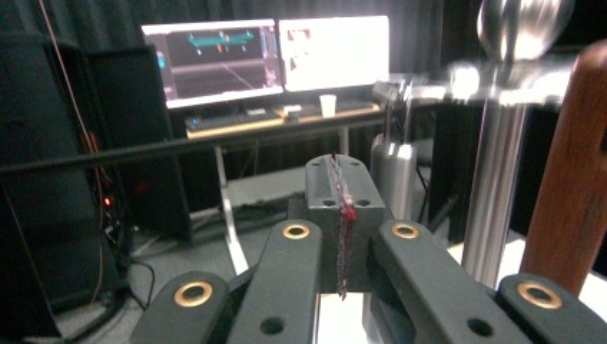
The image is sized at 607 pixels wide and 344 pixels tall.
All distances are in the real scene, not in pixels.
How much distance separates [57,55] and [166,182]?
0.713m

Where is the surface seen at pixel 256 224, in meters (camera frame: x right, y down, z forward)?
(-0.308, 0.342, 2.055)

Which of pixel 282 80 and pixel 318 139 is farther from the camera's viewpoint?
pixel 318 139

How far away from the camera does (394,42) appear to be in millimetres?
2186

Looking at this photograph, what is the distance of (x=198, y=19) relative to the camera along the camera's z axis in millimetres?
1725

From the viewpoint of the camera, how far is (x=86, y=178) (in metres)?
1.222

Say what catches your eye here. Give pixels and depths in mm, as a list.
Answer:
- wooden-handled utensil [573, 179]: 208 mm

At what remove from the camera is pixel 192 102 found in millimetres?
1466

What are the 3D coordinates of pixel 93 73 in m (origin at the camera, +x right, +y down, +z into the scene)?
(-1.051, -0.493, 1.544)

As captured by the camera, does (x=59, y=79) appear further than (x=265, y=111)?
No

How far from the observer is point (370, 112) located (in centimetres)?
126.3

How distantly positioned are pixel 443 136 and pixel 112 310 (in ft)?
5.681

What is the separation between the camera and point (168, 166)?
5.120 feet

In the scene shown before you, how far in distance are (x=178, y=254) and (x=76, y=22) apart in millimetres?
1327

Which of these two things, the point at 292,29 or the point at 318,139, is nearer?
the point at 292,29

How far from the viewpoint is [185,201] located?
1611mm

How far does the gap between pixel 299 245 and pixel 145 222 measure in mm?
2086

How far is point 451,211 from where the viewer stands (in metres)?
1.622
